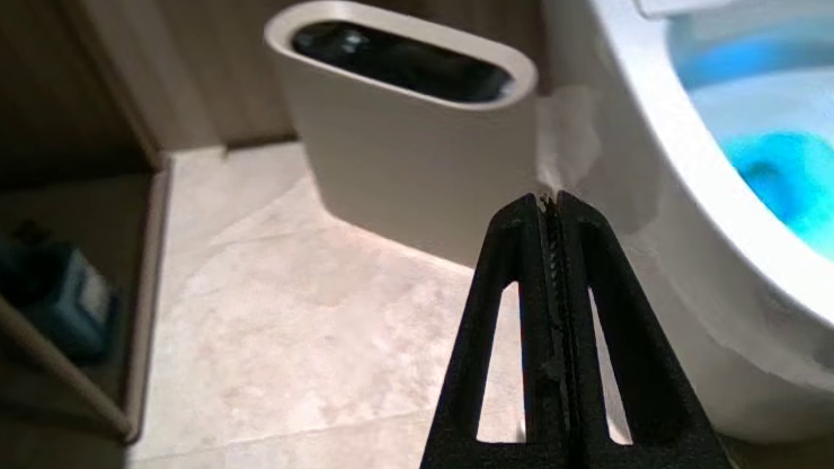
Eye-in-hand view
### The waste bin — how wide is it in reality?
The waste bin is roughly 0.322 m across.

### What's the camera's distance to the waste bin?
In this image, the depth of the waste bin is roughly 0.847 m.

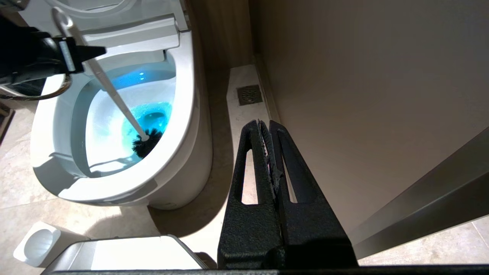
### The floor drain — how wide is it in reality?
The floor drain is roughly 0.101 m across.

### What's the camera's distance to the empty white brush holder?
In this image, the depth of the empty white brush holder is roughly 0.696 m.

